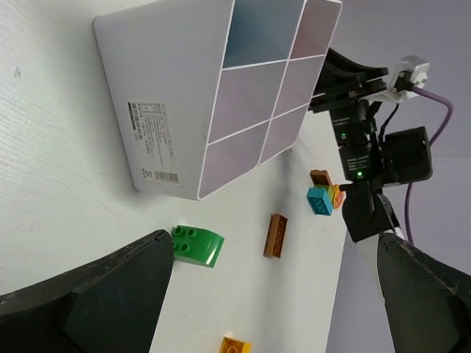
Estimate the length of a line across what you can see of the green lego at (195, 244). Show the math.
Physical span ~ 3.3 cm
Opposite edges: (192, 263), (199, 229)
Apparent span = sqrt((199 - 192)**2 + (263 - 229)**2) = 35 px
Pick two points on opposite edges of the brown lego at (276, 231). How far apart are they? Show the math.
Physical span ~ 6.4 cm
Opposite edges: (271, 256), (280, 214)
Apparent span = sqrt((280 - 271)**2 + (256 - 214)**2) = 43 px
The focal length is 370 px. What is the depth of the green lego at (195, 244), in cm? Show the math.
Depth = focal length * physical span / apparent span = 370 * 3.3 / 35 = 34.9 cm
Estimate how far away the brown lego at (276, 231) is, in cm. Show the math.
Depth = focal length * physical span / apparent span = 370 * 6.4 / 43 = 55.1 cm
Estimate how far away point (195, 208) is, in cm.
39.6
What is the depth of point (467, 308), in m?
0.074
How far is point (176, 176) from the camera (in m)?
0.288
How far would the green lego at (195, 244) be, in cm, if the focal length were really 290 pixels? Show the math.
Depth = focal length * physical span / apparent span = 290 * 3.3 / 35 = 27.3 cm
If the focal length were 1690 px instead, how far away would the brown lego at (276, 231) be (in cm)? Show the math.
Depth = focal length * physical span / apparent span = 1690 * 6.4 / 43 = 251.5 cm
